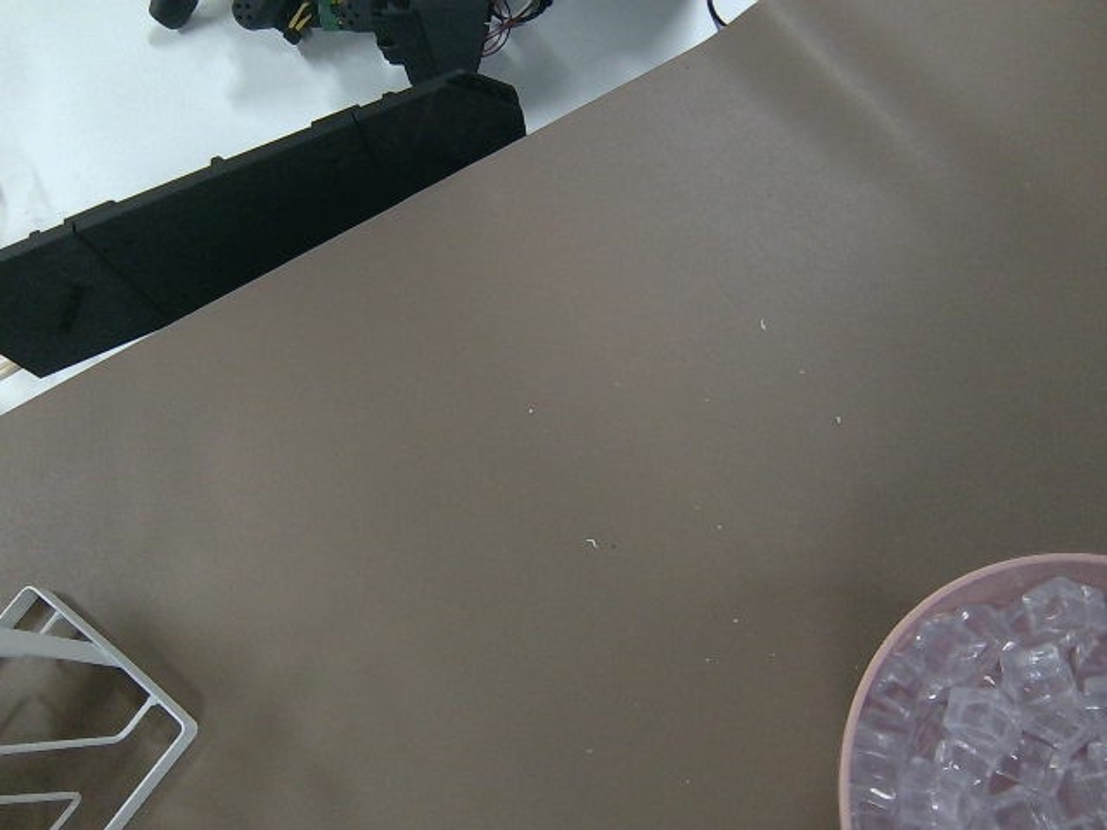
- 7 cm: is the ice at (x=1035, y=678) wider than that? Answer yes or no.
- No.
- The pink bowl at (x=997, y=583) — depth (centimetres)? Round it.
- 33 cm.
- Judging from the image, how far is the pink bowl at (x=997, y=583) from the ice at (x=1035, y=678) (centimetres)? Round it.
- 5 cm.
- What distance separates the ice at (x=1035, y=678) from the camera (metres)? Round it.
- 0.35 m.
